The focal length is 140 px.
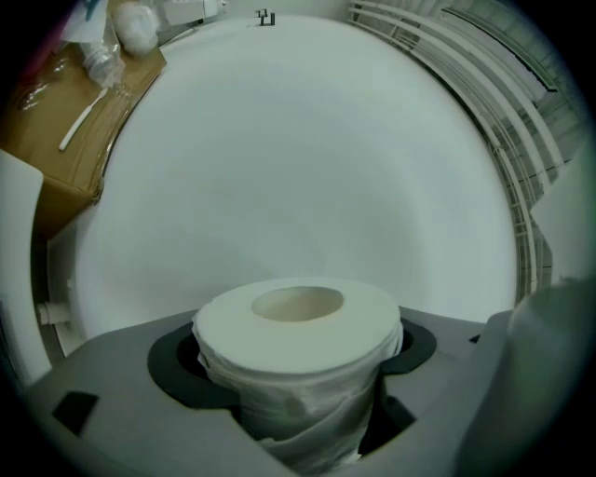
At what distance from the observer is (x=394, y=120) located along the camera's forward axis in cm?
24.6

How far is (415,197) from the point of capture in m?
0.239

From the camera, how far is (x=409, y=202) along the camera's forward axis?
0.235 meters

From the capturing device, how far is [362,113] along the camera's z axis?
0.765 feet

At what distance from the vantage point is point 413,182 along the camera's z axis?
9.45 inches

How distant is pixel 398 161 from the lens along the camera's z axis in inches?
9.32

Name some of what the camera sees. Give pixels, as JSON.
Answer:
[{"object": "full white toilet paper roll", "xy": [299, 334]}]
